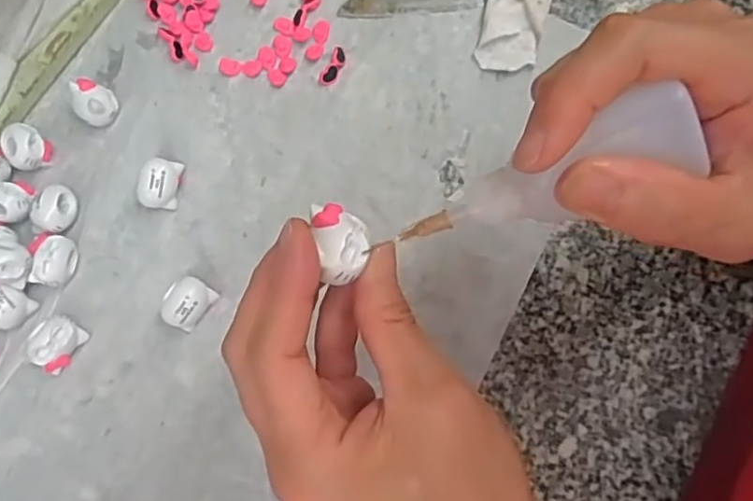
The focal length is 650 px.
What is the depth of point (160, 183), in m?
0.336
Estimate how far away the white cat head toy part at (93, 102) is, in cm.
35.8
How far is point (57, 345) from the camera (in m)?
0.316
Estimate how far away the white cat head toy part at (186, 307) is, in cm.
33.0
